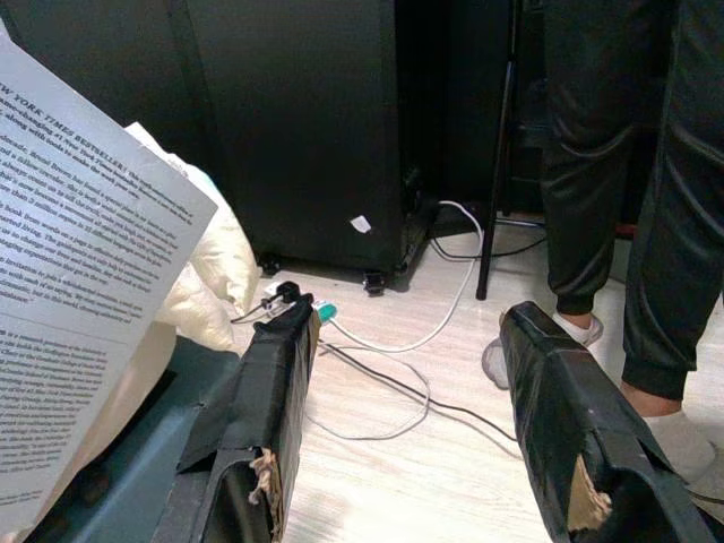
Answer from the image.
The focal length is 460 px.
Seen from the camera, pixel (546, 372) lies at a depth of 7.7 cm.
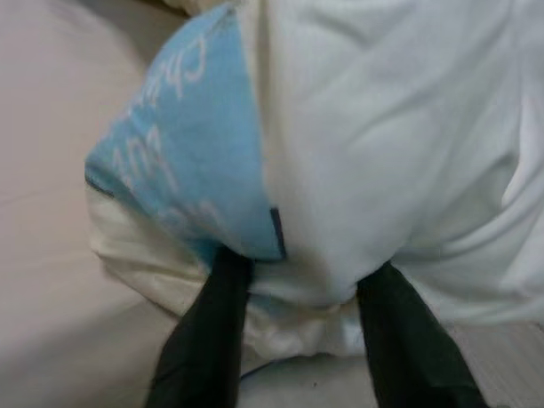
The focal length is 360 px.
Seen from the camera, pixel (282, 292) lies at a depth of 8.9 cm.
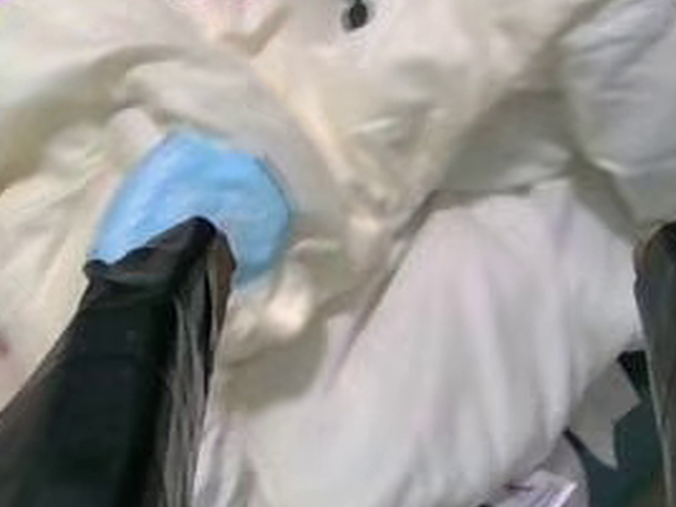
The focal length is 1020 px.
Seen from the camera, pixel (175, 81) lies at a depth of 47.8 cm.
